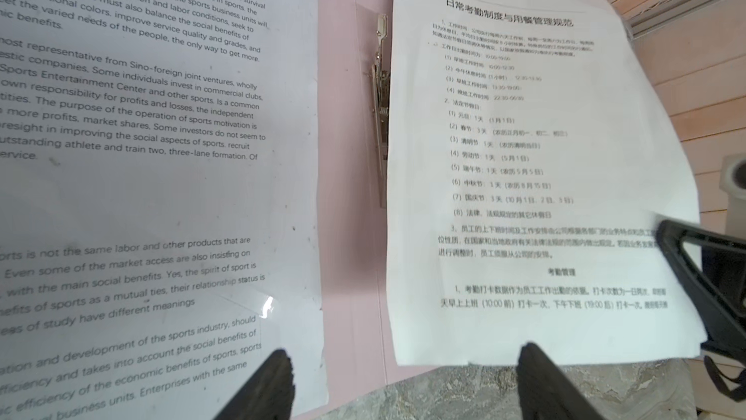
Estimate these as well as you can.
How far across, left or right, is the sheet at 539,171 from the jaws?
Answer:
Right by 9.7 centimetres
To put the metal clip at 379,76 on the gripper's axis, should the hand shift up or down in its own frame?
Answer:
Up
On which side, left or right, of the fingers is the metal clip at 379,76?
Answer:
Left
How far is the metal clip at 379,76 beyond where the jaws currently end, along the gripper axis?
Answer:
19.2 centimetres
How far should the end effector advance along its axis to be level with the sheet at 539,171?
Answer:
14.9 centimetres
